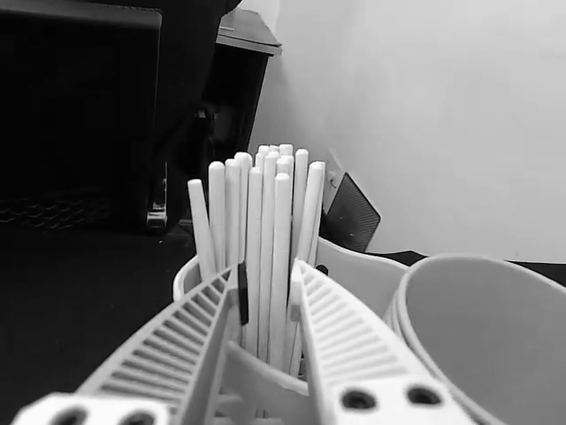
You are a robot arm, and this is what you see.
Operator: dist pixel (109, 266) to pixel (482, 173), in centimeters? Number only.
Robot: 74.1
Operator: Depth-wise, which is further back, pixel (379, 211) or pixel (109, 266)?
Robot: pixel (379, 211)
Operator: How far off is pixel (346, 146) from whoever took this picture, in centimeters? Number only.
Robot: 126.2
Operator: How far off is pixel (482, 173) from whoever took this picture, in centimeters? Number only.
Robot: 81.4
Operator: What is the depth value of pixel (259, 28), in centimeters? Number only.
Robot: 145.8
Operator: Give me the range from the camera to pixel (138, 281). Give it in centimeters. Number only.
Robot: 34.1
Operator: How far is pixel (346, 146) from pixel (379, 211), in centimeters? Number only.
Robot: 25.4
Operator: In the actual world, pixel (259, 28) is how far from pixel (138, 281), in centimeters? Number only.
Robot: 132.5
